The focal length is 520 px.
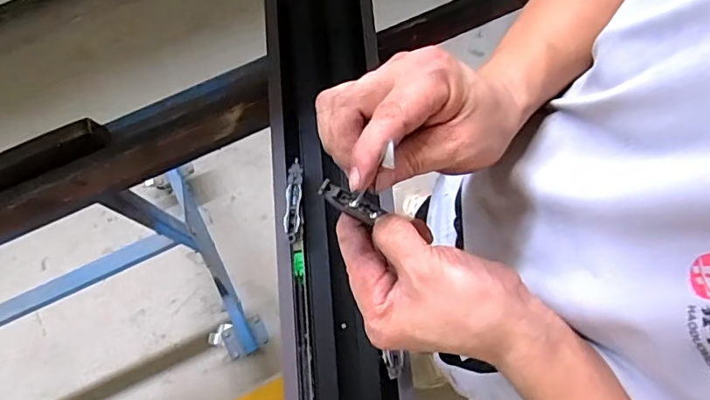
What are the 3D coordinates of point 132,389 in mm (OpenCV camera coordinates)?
(-595, 507, 1390)

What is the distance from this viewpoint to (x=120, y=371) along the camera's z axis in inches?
55.13

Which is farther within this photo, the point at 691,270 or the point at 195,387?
the point at 195,387

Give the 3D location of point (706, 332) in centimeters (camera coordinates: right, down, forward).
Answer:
(16.6, 6.2, 24.8)

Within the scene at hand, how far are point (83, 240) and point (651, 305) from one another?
155.5 centimetres

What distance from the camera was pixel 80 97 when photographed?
1682 mm

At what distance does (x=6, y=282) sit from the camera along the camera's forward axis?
1455mm

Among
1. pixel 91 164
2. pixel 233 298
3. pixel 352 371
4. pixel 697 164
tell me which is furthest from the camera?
pixel 233 298

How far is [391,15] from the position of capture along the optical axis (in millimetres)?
1596

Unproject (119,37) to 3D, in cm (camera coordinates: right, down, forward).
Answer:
(-75.8, -52.3, 167.7)

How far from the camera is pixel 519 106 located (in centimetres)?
36.1

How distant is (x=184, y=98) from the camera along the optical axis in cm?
72.9

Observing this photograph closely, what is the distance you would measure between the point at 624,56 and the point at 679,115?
5.5cm

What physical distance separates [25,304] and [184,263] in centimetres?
42.0

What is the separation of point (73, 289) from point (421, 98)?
3.590 feet

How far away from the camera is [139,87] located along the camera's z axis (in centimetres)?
174.4

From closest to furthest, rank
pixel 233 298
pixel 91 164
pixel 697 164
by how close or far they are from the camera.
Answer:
pixel 697 164 → pixel 91 164 → pixel 233 298

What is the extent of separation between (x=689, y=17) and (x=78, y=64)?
177.5 centimetres

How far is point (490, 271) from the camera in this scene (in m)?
0.312

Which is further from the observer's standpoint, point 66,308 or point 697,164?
point 66,308

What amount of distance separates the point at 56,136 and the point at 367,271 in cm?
53.6

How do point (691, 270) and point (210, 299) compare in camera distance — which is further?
point (210, 299)

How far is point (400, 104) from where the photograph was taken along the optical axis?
30.0cm
